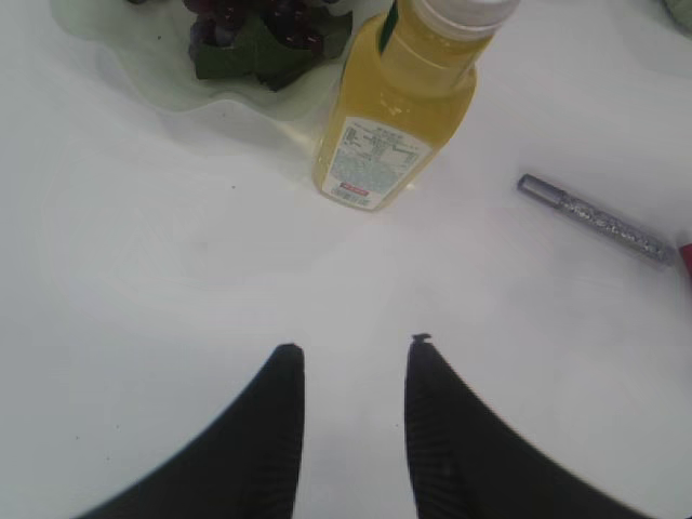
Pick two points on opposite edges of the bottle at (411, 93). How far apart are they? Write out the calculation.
Actual size ≈ 5.8 cm
Edges: (346, 62), (463, 118)
Size in pixels = √((463 - 346)² + (118 - 62)²) = 130 px
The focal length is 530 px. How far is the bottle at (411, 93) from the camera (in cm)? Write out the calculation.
Distance = focal length · actual size / size in pixels = 530 · 5.8 / 130 = 23.6 cm
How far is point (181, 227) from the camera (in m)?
0.335
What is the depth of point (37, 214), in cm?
32.0
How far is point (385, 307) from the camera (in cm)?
35.0
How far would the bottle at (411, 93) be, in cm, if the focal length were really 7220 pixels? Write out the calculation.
Distance = focal length · actual size / size in pixels = 7220 · 5.8 / 130 = 322.1 cm
